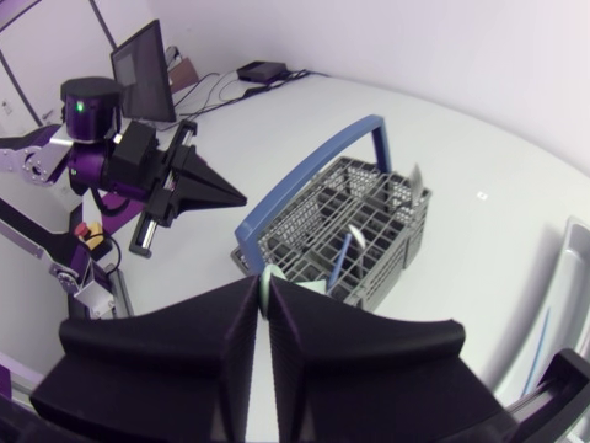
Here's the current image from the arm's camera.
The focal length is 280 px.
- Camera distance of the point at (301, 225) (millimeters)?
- 341 mm.
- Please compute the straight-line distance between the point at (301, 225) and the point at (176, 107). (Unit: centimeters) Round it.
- About 114 cm, straight-line.
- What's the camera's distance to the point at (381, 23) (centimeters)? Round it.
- Approximately 61 cm.
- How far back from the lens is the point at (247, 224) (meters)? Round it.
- Estimated at 0.22 m.
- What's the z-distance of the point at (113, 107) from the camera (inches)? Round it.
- That's 8 in.
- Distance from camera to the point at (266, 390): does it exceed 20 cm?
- Yes
